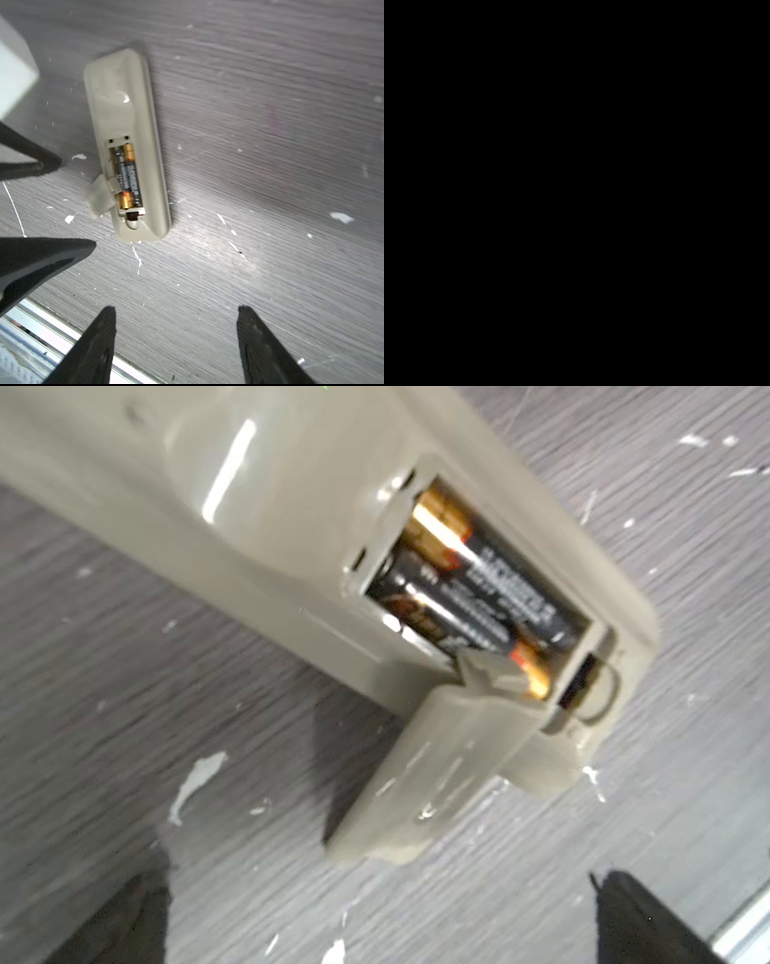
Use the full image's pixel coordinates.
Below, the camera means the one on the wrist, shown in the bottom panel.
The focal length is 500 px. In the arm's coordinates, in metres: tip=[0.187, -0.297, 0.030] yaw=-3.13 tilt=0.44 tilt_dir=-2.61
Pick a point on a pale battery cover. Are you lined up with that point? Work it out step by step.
Pale battery cover: pixel (442, 772)
Going straight down, the gripper lands at: (341, 847)
Error right in the picture ≈ 0.015 m
Error up in the picture ≈ 0.023 m
Picture right, in the arm's axes = (cos(yaw), sin(yaw)) = (cos(-3.13), sin(-3.13)) = (-1.000, -0.012)
Picture up, in the arm's axes = (-sin(yaw), cos(yaw)) = (0.012, -1.000)
Move = error right × picture right + error up × picture up = 0.015 × (-1.000, -0.012) + 0.023 × (0.012, -1.000) = (-0.015, -0.023) m
New position = tip + move = (0.187, -0.297) + (-0.015, -0.023) = (0.172, -0.320) m
Length of the move = √((-0.015)² + (-0.023)²) = 0.027 m
Lined up (within 0.02 m)? 0.027 ≥ 0.02, so no
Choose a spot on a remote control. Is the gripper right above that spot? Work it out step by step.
Remote control: pixel (186, 422)
Going straight down, the gripper lands at: (341, 847)
Error right in the picture ≈ -0.026 m
Error up in the picture ≈ 0.079 m
Picture right, in the arm's axes = (cos(yaw), sin(yaw)) = (cos(-3.13), sin(-3.13)) = (-1.000, -0.012)
Picture up, in the arm's axes = (-sin(yaw), cos(yaw)) = (0.012, -1.000)
Move = error right × picture right + error up × picture up = -0.026 × (-1.000, -0.012) + 0.079 × (0.012, -1.000) = (0.027, -0.079) m
New position = tip + move = (0.187, -0.297) + (0.027, -0.079) = (0.214, -0.376) m
Length of the move = √(0.027² + (-0.079)²) = 0.083 m
Lined up (within 0.02 m)? 0.083 ≥ 0.02, so no
